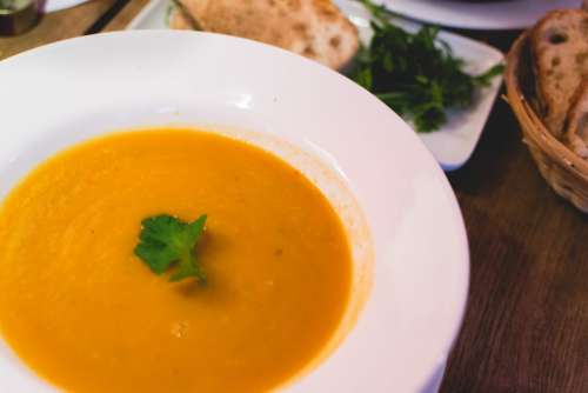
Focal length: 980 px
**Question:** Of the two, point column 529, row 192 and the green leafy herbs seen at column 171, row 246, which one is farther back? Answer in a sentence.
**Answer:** Measured from the camera, the farther of point column 529, row 192 and the green leafy herbs seen at column 171, row 246 is point column 529, row 192.

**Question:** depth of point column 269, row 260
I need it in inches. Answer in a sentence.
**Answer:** Point column 269, row 260 appears at a camera distance of 16.7 in.

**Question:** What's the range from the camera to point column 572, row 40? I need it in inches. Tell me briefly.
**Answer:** The depth of point column 572, row 40 is 20.9 in.

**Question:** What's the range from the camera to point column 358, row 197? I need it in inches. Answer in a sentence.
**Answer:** The distance from the camera to point column 358, row 197 is 16.9 in.

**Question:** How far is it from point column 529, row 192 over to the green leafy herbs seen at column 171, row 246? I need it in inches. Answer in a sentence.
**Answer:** The distance of point column 529, row 192 from the green leafy herbs seen at column 171, row 246 is about 8.1 in.

